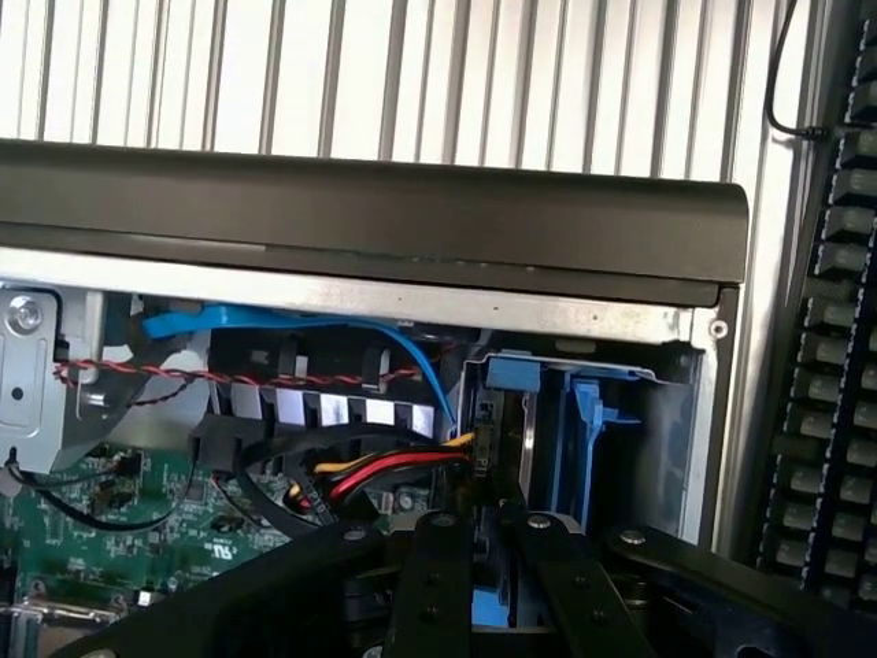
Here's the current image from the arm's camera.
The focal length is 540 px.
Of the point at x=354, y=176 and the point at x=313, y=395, the point at x=313, y=395 is lower.
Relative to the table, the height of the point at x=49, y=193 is 17 centimetres.
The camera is 33 centimetres above the table.
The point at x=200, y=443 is 9 centimetres above the table.
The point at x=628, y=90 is 0 centimetres above the table.
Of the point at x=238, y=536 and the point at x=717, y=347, the point at x=717, y=347 is higher.
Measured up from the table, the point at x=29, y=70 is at 0 centimetres.
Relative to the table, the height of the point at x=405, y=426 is 10 centimetres.
